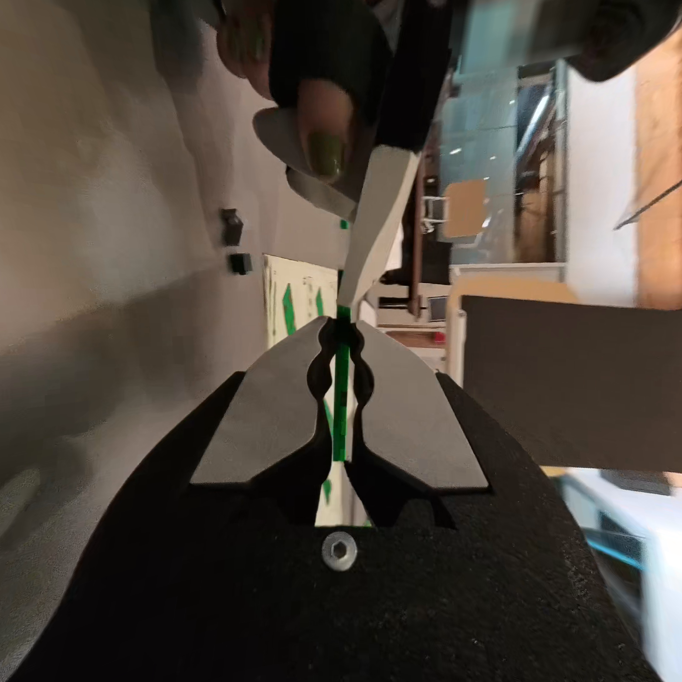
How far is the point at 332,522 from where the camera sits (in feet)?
1.019

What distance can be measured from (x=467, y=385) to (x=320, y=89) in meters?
0.486

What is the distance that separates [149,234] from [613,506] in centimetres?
378.2

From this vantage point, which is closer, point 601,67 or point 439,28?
point 439,28

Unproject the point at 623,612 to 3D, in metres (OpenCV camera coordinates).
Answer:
(2.861, 2.749, 2.956)

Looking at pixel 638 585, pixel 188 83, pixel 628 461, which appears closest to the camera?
pixel 188 83

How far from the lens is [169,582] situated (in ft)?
0.148

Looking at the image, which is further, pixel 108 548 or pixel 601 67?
pixel 601 67

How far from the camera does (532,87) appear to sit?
4014 mm

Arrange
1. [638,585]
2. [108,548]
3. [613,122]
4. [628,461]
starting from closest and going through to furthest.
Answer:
[108,548] → [628,461] → [638,585] → [613,122]

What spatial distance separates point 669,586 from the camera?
2.056m

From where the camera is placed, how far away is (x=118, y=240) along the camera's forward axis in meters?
0.084

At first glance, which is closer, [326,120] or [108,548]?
[108,548]

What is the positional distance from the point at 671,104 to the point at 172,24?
5.633 m

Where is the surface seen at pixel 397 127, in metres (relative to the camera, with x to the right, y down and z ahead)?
(0.018, -0.067, 0.095)

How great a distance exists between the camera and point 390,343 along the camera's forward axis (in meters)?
0.108

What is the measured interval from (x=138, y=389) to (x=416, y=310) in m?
2.063

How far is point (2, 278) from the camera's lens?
0.201 ft

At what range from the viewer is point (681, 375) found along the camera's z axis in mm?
519

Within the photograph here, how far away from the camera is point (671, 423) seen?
1.681 ft

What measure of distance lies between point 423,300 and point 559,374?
8.952ft

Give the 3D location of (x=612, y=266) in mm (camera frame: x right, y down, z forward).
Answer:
(3093, -841, 3383)

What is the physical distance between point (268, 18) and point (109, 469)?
16.4cm
